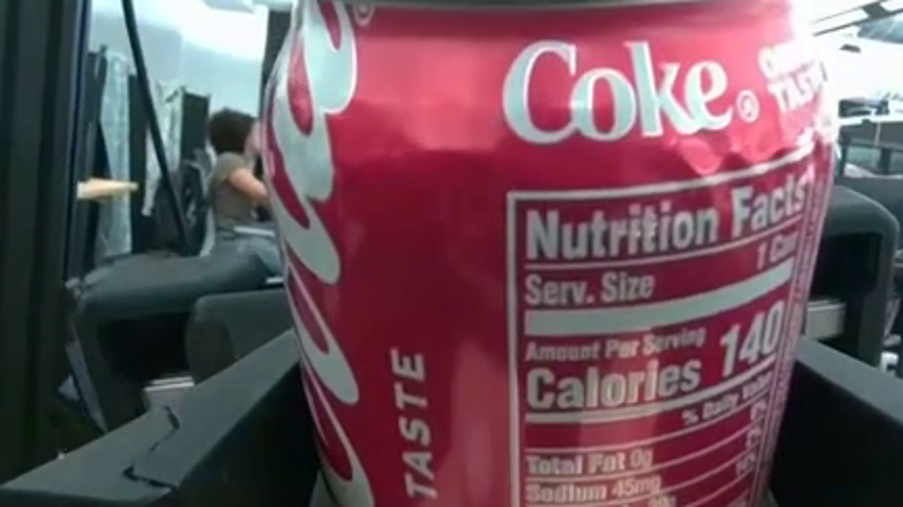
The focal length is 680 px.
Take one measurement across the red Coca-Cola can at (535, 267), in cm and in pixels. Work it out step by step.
Physical span ≈ 5.2 cm
Opposite edges: (288, 267), (812, 267)
Span in the image = 812 - 288 = 524 px
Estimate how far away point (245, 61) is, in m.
4.572
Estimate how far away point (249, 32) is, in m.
4.544
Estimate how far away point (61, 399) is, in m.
0.366
